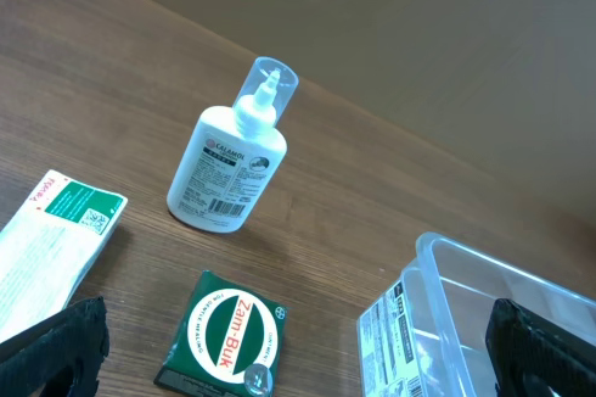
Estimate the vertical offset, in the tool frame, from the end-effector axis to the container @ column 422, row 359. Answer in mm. Down: 113 mm
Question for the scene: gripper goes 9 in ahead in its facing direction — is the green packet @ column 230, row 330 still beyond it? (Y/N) N
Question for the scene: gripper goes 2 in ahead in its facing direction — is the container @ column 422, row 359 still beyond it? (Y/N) Y
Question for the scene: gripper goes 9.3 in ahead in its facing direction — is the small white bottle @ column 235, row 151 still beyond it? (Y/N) N
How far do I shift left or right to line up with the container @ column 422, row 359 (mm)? Right: 67 mm
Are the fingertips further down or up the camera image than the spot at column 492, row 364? Up
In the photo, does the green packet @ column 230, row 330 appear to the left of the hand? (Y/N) Y
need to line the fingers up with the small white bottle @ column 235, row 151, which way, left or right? Left
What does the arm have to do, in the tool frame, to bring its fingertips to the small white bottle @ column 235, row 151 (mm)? Left: 43 mm, down: 26 mm, forward: 170 mm
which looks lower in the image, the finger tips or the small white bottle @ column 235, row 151 The finger tips
